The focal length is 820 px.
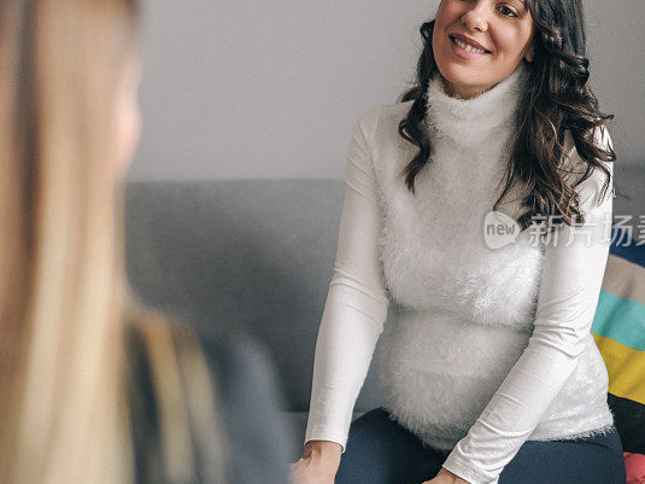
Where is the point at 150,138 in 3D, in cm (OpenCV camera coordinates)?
(-43, -26, 202)

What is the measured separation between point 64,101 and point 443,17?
40.8 inches

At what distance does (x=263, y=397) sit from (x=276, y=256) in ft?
4.28

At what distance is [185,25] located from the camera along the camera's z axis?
197 cm

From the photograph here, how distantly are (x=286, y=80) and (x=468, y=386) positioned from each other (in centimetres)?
98

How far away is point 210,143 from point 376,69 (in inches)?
17.6

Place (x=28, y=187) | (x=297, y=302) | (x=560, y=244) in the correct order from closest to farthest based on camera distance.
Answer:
(x=28, y=187) < (x=560, y=244) < (x=297, y=302)

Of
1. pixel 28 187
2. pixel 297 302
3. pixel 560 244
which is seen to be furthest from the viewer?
pixel 297 302

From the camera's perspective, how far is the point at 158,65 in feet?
6.53

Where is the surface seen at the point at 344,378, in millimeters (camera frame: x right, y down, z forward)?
(36, 227, 1387)

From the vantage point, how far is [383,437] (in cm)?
140

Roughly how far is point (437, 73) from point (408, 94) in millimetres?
80

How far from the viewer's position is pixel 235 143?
2.04 meters

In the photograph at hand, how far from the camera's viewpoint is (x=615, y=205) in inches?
75.3

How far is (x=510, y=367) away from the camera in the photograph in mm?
1355

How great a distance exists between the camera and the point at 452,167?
1386 mm

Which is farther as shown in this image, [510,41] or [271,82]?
[271,82]

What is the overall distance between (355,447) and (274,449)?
0.91 meters

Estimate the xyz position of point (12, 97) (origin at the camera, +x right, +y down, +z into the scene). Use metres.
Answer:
(-0.17, -0.08, 0.44)

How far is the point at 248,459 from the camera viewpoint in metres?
0.48

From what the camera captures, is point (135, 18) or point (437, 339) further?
point (437, 339)

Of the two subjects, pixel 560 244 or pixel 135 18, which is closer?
pixel 135 18

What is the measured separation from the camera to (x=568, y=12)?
135cm
